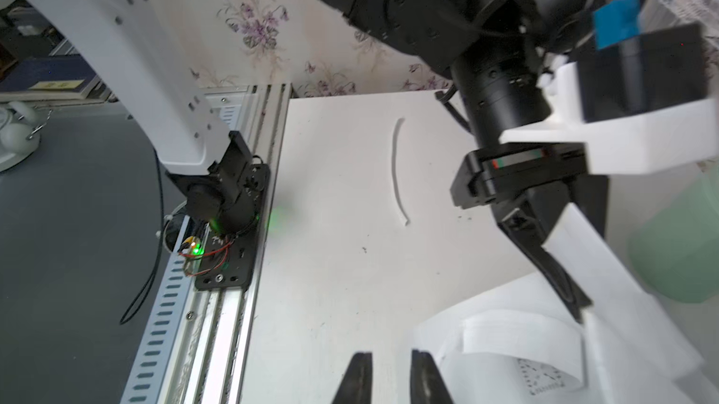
### Please say if the pencil cup seen at column 703, row 245 is on the left or right of the tool.
A: left
B: right
B

### Work out how far the pencil cup seen at column 703, row 245 is from the camera's viewpoint.
A: 24 cm
B: 35 cm
B

